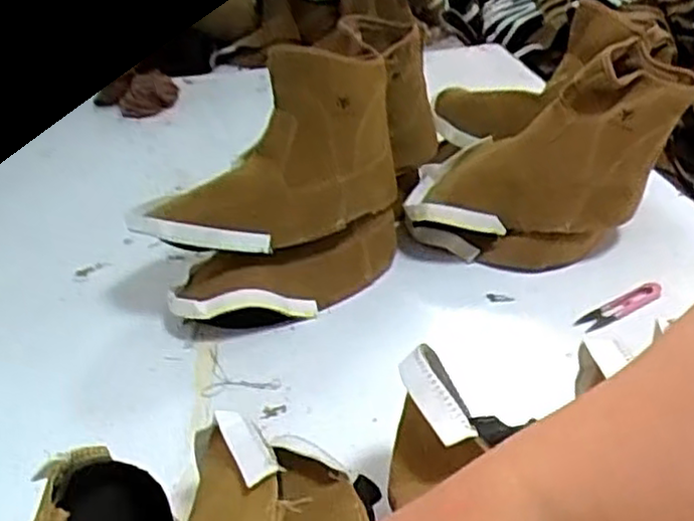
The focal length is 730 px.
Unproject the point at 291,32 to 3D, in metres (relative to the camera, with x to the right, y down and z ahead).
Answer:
(-0.144, -0.589, 1.874)

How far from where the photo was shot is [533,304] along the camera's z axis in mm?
718

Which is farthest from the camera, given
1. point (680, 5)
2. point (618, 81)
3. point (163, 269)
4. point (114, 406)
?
point (680, 5)

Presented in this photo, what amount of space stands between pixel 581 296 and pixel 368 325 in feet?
0.710

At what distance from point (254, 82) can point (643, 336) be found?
39.41 inches

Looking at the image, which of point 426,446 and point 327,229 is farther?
point 327,229

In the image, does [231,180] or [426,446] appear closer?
[426,446]

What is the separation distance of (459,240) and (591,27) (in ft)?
1.119

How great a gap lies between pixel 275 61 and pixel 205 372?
307 millimetres

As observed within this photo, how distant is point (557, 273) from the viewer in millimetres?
765

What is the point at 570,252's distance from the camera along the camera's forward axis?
2.512 feet

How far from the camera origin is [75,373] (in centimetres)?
66.5

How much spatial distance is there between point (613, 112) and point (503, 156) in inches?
4.61

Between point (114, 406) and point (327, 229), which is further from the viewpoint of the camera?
point (327, 229)

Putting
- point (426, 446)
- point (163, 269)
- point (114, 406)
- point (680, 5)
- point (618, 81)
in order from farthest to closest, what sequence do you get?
point (680, 5), point (163, 269), point (618, 81), point (114, 406), point (426, 446)

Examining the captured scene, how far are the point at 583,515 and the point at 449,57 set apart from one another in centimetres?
138.9

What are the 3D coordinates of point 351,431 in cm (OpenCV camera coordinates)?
(0.4, 13.7, 58.1)

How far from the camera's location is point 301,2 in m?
1.785

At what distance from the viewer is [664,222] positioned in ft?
2.661

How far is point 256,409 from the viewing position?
0.621 m

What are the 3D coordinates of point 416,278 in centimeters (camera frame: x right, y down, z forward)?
(7.5, 1.9, 77.8)

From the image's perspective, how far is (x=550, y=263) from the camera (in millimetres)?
767

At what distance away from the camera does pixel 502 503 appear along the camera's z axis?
0.698ft
